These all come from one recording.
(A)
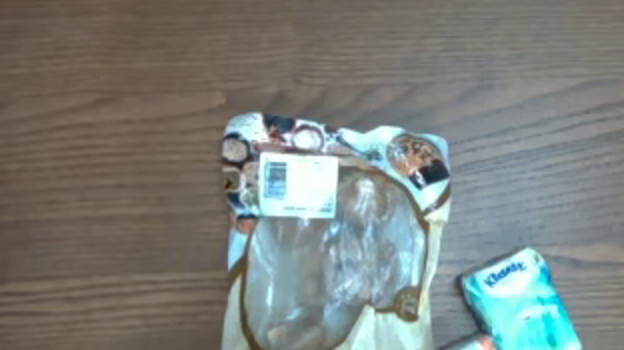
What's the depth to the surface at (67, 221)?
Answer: 0.461 m.
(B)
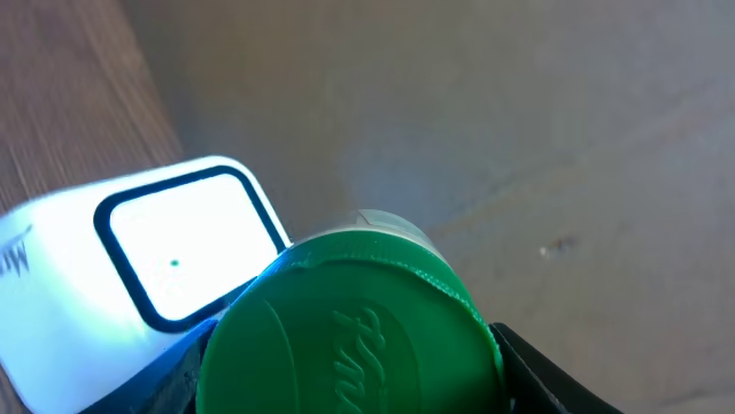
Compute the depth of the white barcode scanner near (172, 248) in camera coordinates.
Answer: 0.177 m.
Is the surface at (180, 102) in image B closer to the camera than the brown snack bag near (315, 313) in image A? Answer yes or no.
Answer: Yes.
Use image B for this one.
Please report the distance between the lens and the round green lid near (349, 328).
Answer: 0.071 m.
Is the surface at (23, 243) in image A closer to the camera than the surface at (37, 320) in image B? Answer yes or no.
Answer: No.
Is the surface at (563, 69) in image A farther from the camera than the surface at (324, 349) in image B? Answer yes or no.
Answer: Yes.
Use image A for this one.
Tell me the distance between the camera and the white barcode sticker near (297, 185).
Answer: 0.417 m.
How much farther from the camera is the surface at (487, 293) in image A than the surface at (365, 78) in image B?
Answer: 0.128 m.
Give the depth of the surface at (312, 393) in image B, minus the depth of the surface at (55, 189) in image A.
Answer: -0.394 m.
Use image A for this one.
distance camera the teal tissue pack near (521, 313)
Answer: 0.392 m.
